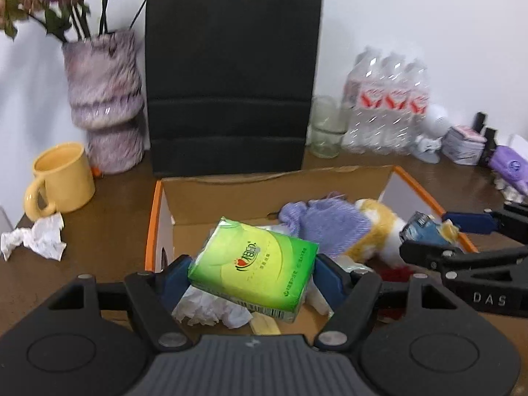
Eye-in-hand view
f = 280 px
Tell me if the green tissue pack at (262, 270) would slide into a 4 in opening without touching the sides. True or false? True.
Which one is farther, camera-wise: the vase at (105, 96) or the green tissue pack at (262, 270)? Probably the vase.
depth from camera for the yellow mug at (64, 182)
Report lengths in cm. Around 33.1 cm.
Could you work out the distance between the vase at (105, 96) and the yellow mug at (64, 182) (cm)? 14.2 cm
